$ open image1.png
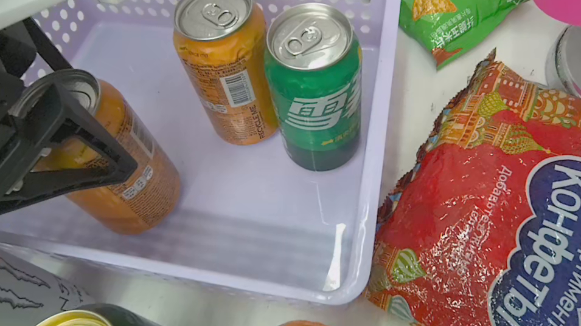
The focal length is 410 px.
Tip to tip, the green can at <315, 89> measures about 122 mm.
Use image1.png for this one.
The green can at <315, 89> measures 62 mm across.
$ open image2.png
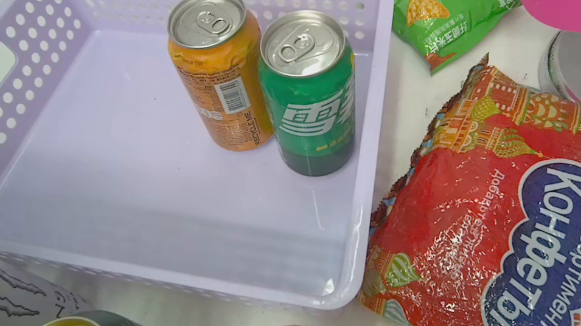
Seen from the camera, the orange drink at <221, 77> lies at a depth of 280 mm.
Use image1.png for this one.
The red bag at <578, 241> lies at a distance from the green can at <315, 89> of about 181 mm.
